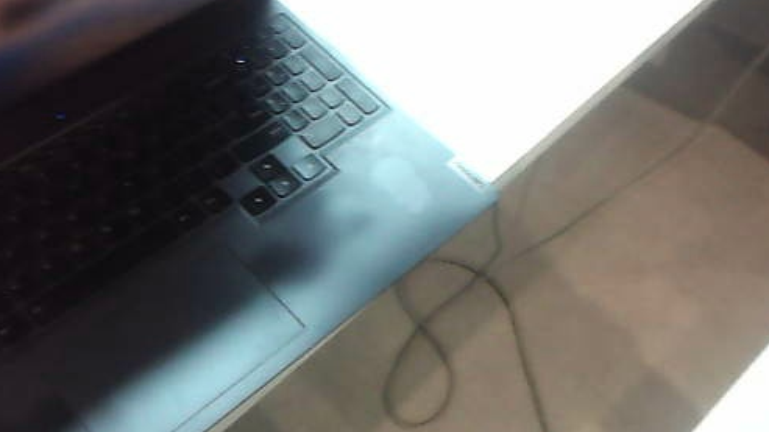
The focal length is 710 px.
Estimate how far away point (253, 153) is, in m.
0.453
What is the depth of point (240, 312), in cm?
40.4
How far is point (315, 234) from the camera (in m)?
0.433
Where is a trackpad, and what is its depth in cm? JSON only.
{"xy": [187, 329], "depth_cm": 39.5}
